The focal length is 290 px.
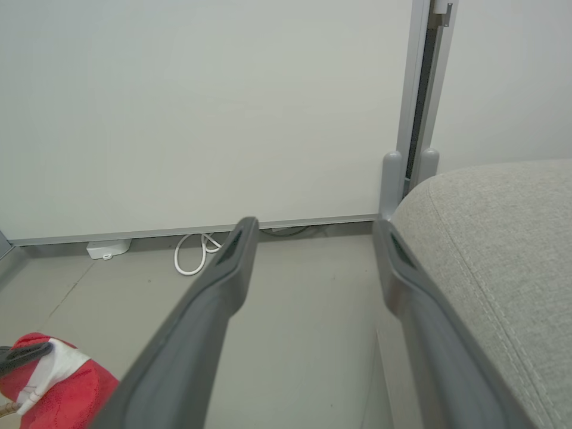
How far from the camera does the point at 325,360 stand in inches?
19.74

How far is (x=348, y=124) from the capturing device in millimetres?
562

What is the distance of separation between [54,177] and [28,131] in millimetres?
102

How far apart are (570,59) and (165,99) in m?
0.754

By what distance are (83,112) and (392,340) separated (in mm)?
649

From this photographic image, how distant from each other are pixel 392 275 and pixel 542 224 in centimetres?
21.0

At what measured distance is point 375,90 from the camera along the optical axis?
522 mm

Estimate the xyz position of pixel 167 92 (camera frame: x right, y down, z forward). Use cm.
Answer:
(-21.3, -22.1, 54.3)

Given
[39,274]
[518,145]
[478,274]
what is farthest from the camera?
[39,274]

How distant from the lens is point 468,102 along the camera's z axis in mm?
523

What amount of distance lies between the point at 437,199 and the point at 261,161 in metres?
0.402

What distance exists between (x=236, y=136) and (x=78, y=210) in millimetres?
416

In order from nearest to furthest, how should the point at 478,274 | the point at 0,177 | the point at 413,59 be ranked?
the point at 478,274 → the point at 413,59 → the point at 0,177

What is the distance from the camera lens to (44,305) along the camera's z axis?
0.682 meters

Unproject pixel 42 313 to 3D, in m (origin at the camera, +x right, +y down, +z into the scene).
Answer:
(-0.525, 0.215, 0.664)

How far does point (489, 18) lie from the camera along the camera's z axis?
0.440m

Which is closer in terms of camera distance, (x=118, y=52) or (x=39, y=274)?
(x=118, y=52)

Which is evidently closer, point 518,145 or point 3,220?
point 518,145

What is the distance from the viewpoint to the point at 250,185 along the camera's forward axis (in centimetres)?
65.0

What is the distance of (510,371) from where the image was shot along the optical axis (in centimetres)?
14.8

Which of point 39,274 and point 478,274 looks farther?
point 39,274

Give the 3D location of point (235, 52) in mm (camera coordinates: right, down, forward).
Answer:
(-86, -276, 499)

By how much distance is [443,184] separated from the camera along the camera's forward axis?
30.2 centimetres
